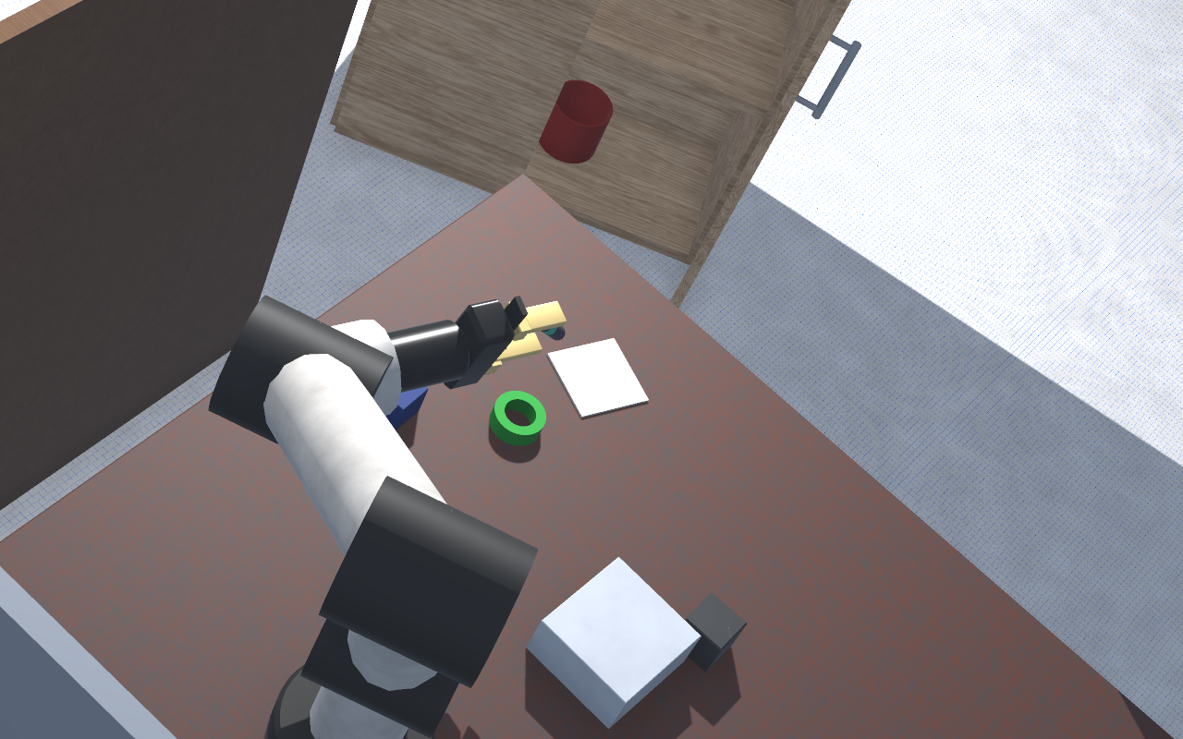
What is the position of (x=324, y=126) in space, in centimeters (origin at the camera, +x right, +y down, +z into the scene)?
(-37.4, -34.1, 322.0)

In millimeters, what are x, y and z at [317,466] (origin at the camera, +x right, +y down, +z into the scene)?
(-203, 72, 1702)

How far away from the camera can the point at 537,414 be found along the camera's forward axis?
7.332ft

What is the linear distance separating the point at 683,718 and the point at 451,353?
1.399 ft

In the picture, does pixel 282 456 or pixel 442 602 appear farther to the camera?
pixel 282 456

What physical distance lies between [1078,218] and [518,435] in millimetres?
1645

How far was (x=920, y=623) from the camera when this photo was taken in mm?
2255

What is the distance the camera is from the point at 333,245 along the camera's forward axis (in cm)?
309.8

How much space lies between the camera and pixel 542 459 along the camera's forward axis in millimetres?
2229

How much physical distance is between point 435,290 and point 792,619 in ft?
1.591

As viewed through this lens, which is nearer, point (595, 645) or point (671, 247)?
point (595, 645)

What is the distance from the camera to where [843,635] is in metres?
2.217

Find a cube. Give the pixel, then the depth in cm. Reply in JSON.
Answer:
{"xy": [713, 631], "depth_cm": 211.8}

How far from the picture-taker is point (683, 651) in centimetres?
208.7

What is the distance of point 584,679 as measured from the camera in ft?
6.754

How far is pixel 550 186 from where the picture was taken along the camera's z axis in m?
3.263

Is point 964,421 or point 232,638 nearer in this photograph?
point 232,638

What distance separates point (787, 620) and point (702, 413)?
24.2 centimetres
